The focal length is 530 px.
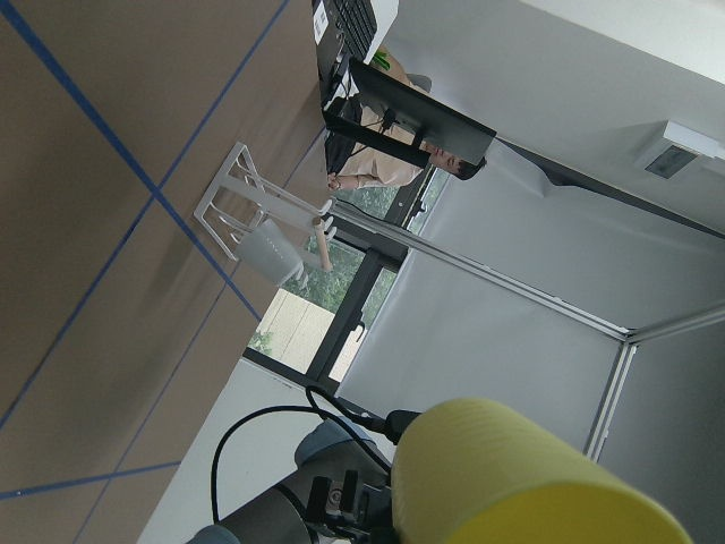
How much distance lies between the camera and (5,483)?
2.001 ft

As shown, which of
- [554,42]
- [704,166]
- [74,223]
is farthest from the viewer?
[704,166]

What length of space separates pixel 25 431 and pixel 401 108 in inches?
34.75

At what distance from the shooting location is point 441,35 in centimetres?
252.3

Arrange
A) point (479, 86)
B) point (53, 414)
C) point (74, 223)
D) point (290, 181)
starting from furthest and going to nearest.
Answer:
point (479, 86), point (290, 181), point (53, 414), point (74, 223)

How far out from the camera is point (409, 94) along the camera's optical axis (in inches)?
39.46

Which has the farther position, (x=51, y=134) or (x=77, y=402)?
(x=77, y=402)

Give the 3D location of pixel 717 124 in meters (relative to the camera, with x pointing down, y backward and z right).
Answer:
(-0.651, -2.260, 1.529)

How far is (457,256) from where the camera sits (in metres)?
1.449

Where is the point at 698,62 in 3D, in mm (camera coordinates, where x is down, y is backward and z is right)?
(-844, -2082, 1333)

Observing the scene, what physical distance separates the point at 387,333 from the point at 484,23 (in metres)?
1.541

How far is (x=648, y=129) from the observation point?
2.471 m

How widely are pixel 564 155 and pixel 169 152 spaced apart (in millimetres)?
2744

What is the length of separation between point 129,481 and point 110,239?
2.029ft

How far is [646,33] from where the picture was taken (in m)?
2.113

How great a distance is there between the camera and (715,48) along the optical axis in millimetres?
2093

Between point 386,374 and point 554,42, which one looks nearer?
point 554,42

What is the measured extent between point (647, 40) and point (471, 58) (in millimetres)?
780

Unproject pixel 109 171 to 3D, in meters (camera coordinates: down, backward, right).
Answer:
(-0.106, -0.539, -0.260)

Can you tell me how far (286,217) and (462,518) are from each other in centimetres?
60.7

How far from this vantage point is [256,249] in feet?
2.473

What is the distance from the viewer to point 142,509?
1156 mm
